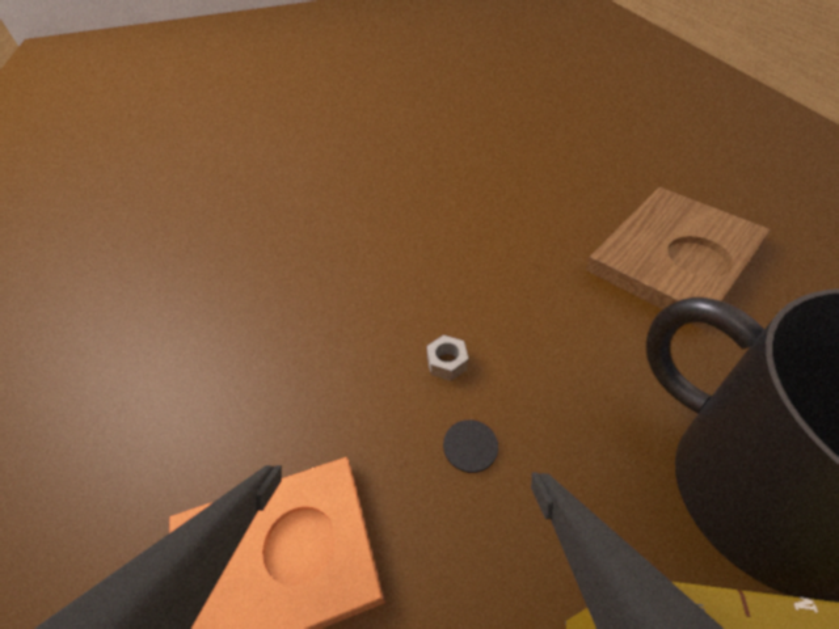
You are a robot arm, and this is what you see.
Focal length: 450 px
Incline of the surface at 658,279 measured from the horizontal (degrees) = 0°
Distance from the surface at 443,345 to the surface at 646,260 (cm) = 13 cm
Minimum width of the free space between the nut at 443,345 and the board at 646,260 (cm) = 10 cm
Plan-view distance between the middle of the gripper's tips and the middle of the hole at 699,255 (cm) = 23 cm
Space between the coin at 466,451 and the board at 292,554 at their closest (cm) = 4 cm
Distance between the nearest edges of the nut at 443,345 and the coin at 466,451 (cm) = 2 cm
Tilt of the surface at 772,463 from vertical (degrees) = 2°
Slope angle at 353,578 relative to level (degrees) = 0°
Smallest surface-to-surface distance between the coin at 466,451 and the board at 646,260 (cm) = 12 cm
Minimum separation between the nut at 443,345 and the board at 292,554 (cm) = 6 cm
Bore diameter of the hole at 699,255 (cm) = 4 cm
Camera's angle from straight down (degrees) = 40°
